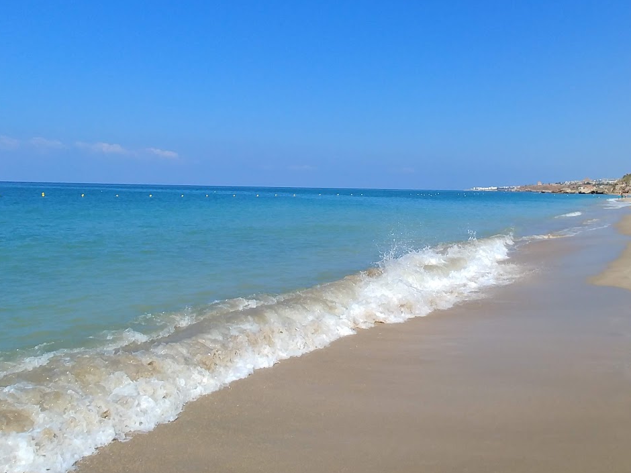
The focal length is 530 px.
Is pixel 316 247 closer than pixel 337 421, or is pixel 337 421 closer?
pixel 337 421

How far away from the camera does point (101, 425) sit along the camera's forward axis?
4.75 meters

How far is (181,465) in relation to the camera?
13.5 ft

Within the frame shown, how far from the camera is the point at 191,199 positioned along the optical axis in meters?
74.2

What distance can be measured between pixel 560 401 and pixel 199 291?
22.7 feet

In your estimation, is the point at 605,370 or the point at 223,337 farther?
the point at 223,337

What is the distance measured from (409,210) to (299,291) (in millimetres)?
38851

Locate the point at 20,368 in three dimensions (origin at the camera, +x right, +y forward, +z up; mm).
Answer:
(-2954, 6168, -1301)

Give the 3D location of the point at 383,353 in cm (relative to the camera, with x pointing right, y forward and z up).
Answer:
(86, 661, -140)

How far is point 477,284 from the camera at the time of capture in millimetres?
11050

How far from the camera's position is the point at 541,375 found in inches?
216

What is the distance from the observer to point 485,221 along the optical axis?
3131cm

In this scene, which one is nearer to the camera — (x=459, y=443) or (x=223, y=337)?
(x=459, y=443)

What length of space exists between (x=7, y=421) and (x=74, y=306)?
4.70 meters

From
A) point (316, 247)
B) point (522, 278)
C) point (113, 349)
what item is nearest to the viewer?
point (113, 349)

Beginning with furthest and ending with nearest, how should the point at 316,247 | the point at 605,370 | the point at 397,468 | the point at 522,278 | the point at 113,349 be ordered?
1. the point at 316,247
2. the point at 522,278
3. the point at 113,349
4. the point at 605,370
5. the point at 397,468

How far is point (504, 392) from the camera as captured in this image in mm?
5103

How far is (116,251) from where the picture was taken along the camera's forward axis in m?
15.9

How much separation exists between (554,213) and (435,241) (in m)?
29.2

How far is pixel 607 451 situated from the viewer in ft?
12.6

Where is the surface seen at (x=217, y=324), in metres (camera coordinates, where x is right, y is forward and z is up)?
(-1.25, 7.54, -1.14)

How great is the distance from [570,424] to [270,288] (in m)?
6.87

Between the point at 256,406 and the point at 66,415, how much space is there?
148 cm
